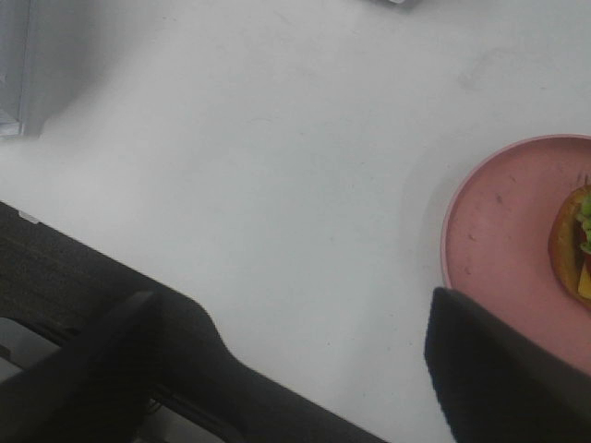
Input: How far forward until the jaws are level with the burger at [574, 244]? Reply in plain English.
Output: Moving straight along its axis, the tool tip reaches the level of the burger at [574, 244] after 20.0 cm.
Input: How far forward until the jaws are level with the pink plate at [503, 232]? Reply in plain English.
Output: Moving straight along its axis, the tool tip reaches the level of the pink plate at [503, 232] after 23.2 cm.
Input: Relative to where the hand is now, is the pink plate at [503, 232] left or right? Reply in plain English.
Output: Horizontally, the pink plate at [503, 232] is offset from the gripper to the right.
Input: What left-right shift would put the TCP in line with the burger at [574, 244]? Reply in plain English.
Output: To line the gripper up with the burger at [574, 244], it needs to move 20.7 cm to the right.
